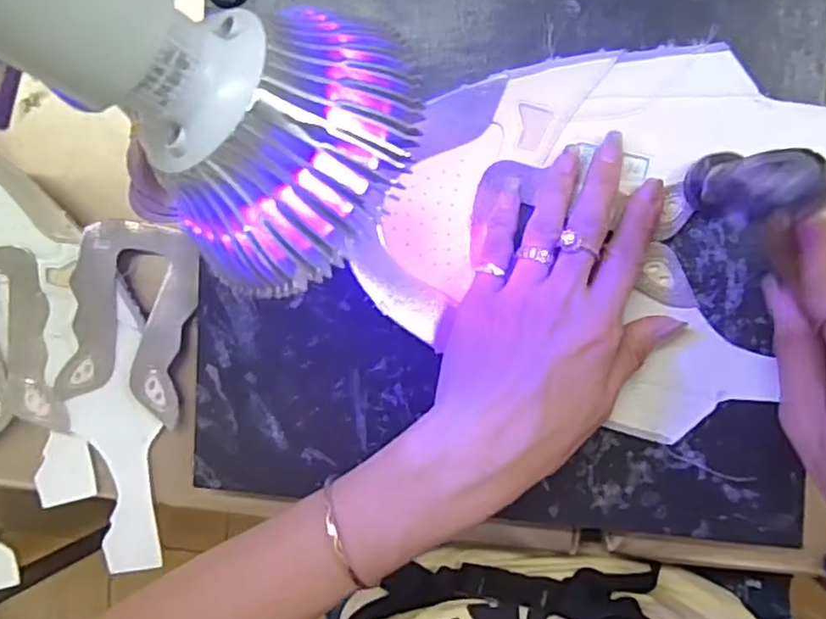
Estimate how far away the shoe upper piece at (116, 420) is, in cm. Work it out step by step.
Endpoints: (161, 225), (111, 575)
True size ≈ 19.8 cm
Size in the image = √((161 − 111)² + (575 − 225)²) = 354 px
Focal length ≈ 670 px
Depth = focal length × true size ÷ size in the image = 670 × 19.8 ÷ 354 = 37.5 cm
